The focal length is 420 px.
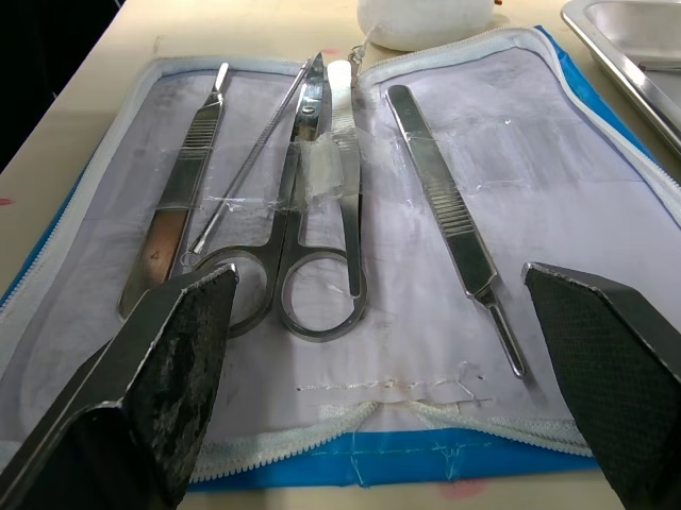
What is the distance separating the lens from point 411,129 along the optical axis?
0.479 feet

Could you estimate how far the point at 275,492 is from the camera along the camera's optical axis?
0.252 feet

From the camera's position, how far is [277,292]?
0.10 metres

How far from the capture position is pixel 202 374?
7.7cm

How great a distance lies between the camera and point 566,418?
0.08 m

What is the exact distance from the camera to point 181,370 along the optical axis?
68 mm

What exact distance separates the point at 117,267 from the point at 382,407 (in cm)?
7.5

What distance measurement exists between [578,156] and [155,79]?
0.527 ft

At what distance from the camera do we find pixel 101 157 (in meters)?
0.13

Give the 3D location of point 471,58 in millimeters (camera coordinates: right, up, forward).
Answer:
(57, 83, 179)

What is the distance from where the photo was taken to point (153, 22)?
23.5 cm

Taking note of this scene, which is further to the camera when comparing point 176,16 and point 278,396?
point 176,16

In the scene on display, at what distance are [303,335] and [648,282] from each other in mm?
86

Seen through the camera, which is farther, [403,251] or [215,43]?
[215,43]

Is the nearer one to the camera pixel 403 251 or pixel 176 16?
pixel 403 251

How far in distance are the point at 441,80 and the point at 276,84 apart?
6.8 cm

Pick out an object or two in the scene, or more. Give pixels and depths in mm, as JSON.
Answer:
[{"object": "flat handle", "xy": [447, 211], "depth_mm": 119}, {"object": "thin probe", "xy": [250, 158], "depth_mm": 138}]

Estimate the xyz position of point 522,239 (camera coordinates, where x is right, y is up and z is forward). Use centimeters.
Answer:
(5.0, 0.3, 11.4)
